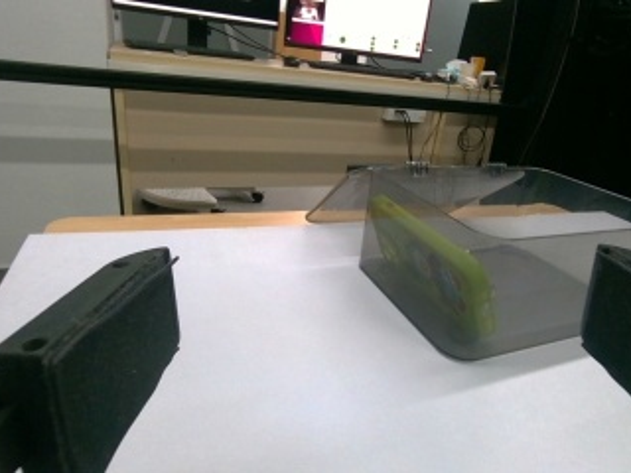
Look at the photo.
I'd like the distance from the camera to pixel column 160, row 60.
51.1 inches

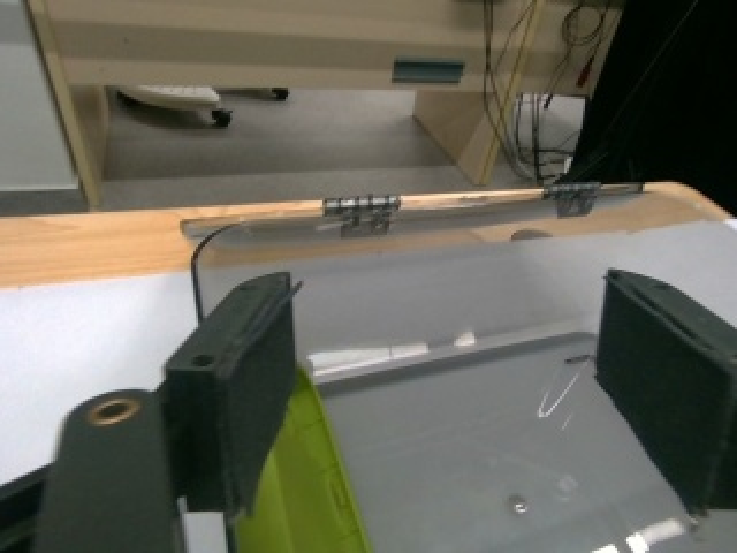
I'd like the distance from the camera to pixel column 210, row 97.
69.1 inches

